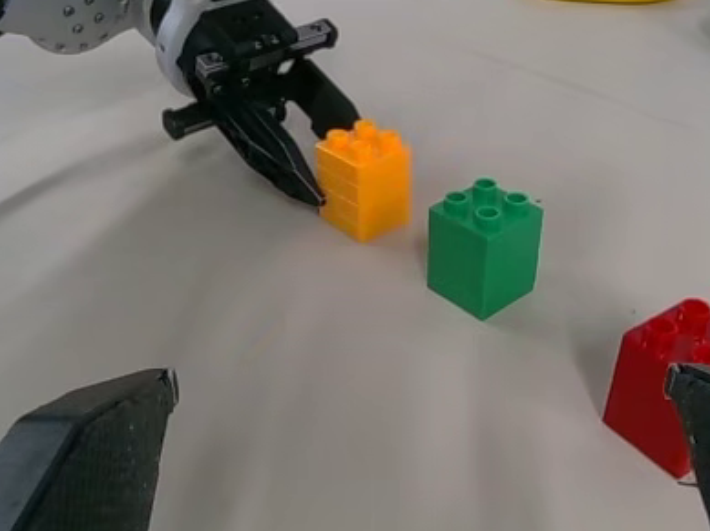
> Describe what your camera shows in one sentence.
Three toy building blocks in orange, green and red sit on a pale surface, with another robot's black gripper at the orange one and the dark jaws of your own gripper at the edges.
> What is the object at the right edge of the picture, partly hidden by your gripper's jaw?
It is a red toy building block with studs on top.
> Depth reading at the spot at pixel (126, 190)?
Around 391 mm
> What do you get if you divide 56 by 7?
Dividing 56 by 7 gives 8.
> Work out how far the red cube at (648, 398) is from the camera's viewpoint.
Around 211 mm
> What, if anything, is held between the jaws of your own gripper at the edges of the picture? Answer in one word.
Nothing
